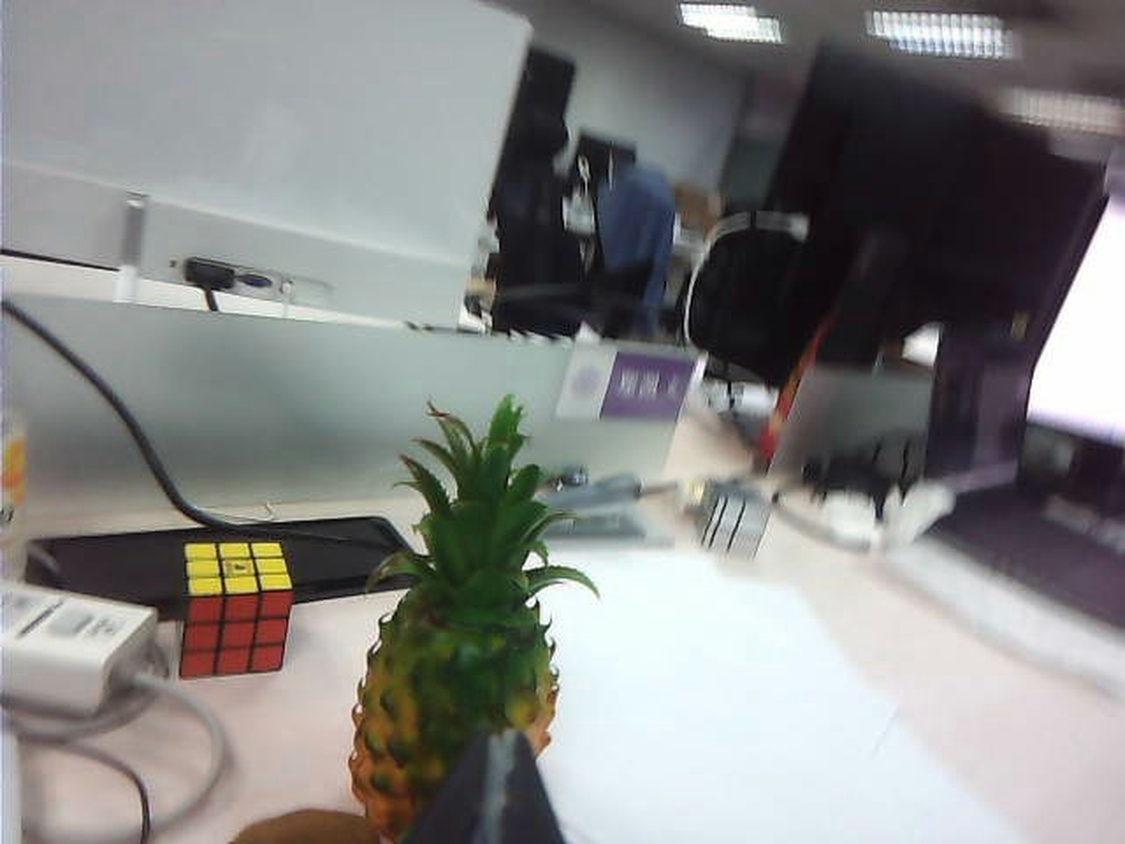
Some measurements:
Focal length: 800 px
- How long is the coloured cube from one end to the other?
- 7.9 cm
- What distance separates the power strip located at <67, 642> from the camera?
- 41.2 cm
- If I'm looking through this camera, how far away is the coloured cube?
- 47.0 cm
